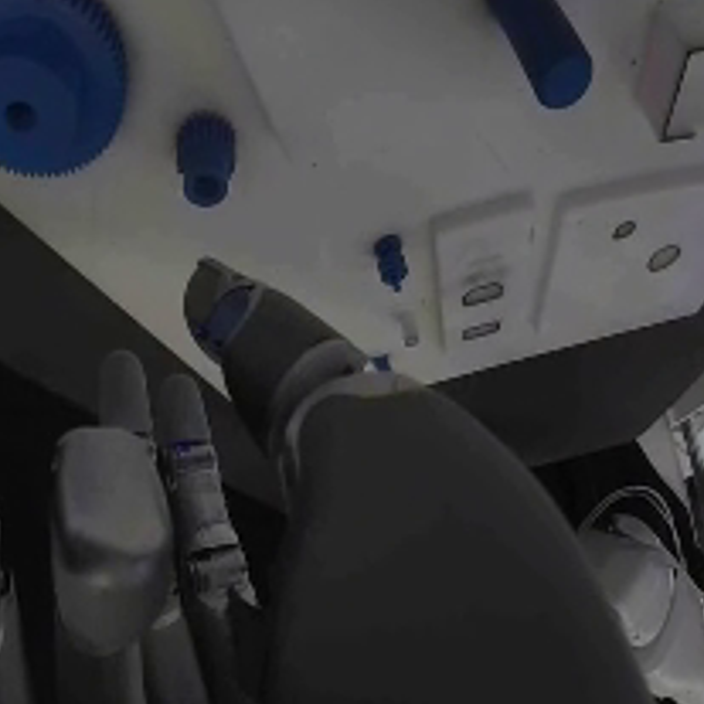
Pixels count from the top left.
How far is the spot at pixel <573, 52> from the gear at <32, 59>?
approximately 137mm

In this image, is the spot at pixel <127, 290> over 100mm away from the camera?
yep

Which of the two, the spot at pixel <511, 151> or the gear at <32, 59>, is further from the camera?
the spot at pixel <511, 151>

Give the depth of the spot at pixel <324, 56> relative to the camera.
approximately 132mm

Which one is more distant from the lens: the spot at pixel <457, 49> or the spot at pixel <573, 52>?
the spot at pixel <457, 49>

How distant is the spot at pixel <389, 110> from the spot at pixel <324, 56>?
approximately 29mm

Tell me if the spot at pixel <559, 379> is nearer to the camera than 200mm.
nope

